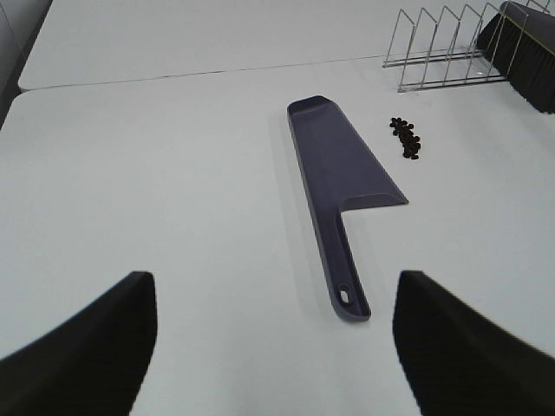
How far back from the lens is the point at (401, 182)? Use centimeters.
Answer:
49 cm
Depth to the point at (331, 276), please. Use centimeters.
Answer:
40 cm
Length of the straight line joining the point at (331, 276) and the point at (410, 22)? Use centimeters.
Answer:
53 cm
Give an estimate of the distance between the point at (524, 299) and the point at (175, 168). Use centimeters.
Answer:
38 cm
How far is the point at (133, 310) from me, looking through this camera? Use centimeters.
Answer:
10 cm
i need the depth for the point at (410, 22)
Use centimeters.
Answer:
74 cm
